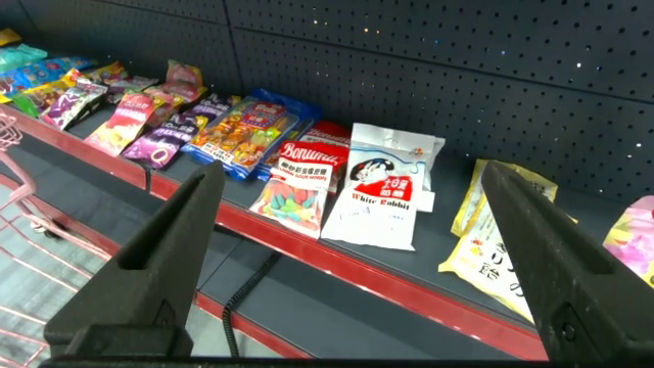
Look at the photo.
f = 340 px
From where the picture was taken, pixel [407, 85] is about 60.9 centimeters away.
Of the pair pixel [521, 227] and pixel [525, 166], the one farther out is pixel [525, 166].
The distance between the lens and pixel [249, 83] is 78.2 centimeters.
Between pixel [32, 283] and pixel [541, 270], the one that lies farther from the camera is pixel [32, 283].
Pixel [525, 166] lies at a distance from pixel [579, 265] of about 60.3 centimeters.
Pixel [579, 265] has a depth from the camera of 8.0 centimeters.
